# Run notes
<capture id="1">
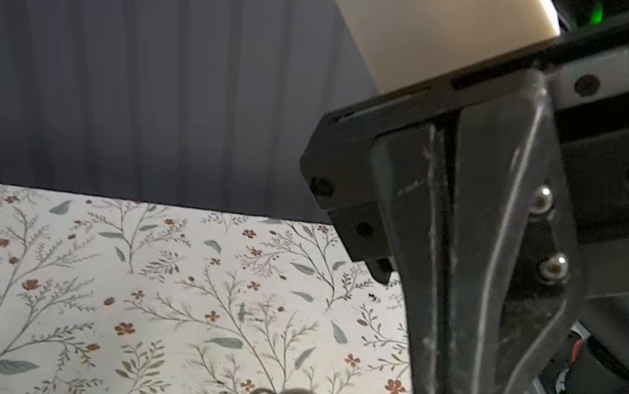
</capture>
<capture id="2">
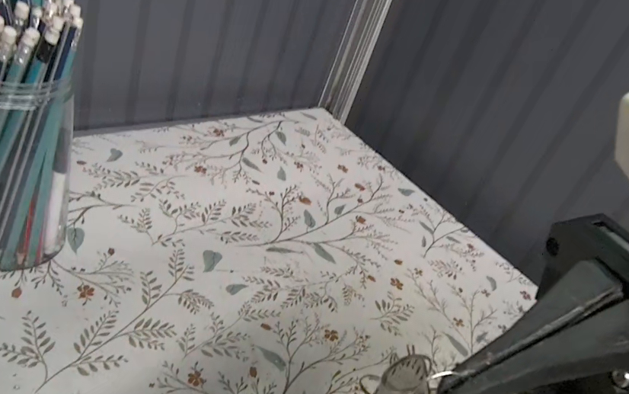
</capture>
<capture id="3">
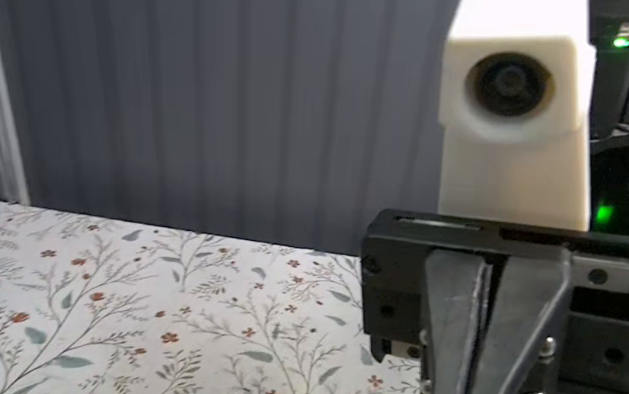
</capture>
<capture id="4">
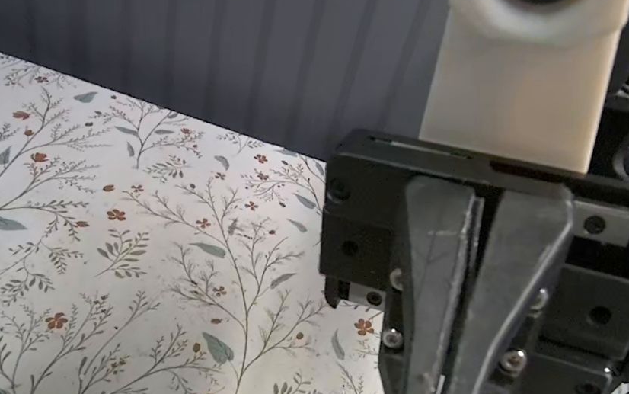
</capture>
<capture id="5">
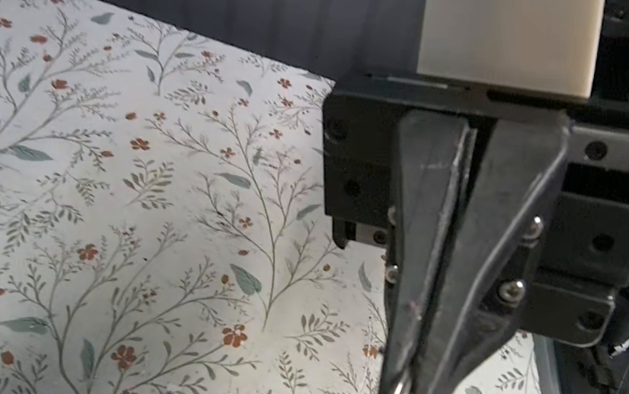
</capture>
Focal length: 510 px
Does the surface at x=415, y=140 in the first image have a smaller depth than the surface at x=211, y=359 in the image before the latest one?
yes
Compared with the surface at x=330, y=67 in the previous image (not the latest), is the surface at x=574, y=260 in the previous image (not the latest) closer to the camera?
yes
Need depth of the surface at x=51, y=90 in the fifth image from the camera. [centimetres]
51 cm
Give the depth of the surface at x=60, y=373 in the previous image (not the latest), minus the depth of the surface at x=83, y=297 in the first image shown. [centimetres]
-14 cm
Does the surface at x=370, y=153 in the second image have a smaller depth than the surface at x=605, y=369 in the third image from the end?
no
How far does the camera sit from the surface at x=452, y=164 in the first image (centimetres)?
13 cm
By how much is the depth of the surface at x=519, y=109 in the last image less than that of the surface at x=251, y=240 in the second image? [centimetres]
39 cm
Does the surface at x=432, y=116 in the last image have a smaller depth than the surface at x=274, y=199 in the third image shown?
yes
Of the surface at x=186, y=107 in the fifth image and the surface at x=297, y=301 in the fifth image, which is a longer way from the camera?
the surface at x=186, y=107 in the fifth image
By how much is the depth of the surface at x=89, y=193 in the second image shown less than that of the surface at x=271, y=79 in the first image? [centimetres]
13 cm
